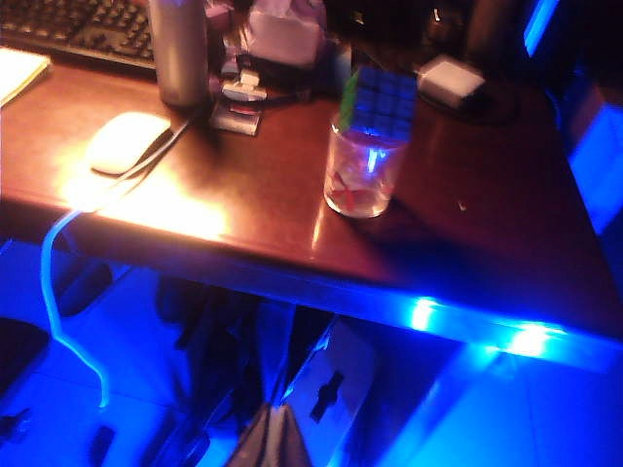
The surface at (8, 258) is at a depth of 132.3 cm.
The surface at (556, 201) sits 54.4 cm from the camera.
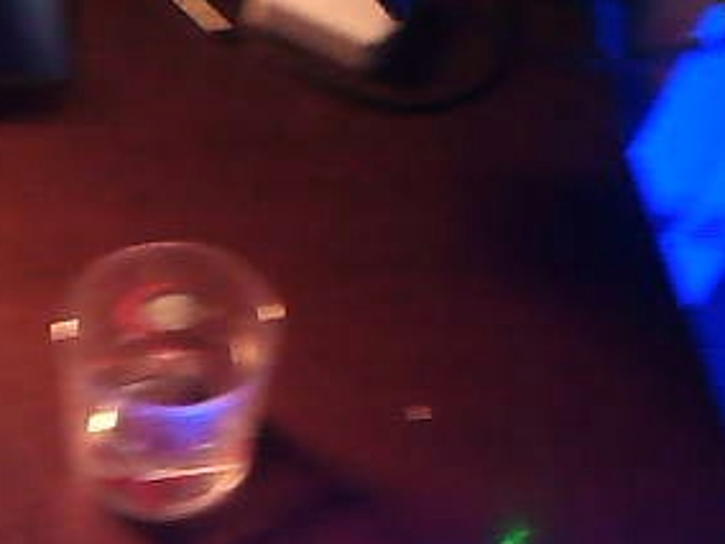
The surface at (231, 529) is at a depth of 48.2 cm.
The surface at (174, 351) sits 46.8 cm from the camera.
